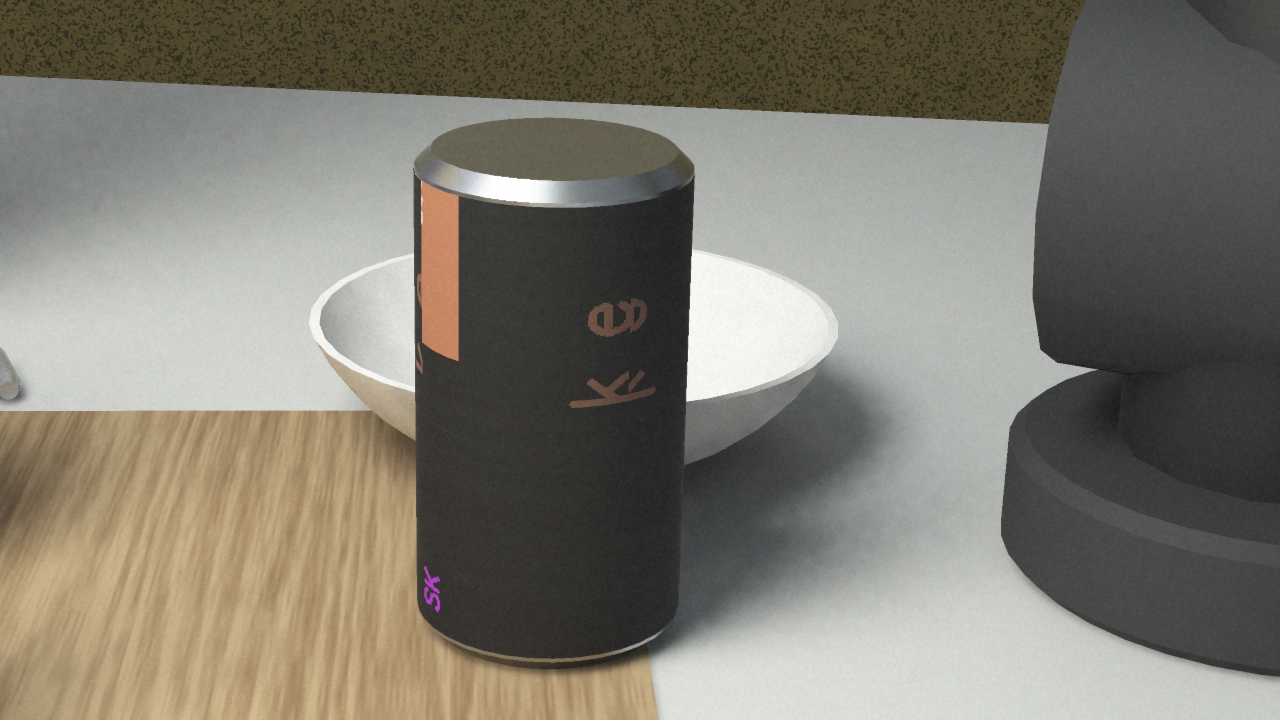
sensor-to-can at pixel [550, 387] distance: 49.3 cm
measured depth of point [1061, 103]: 52.9 cm
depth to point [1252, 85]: 51.5 cm
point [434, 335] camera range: 50.3 cm
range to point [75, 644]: 52.8 cm
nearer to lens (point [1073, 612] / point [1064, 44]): point [1073, 612]
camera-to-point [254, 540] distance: 58.6 cm
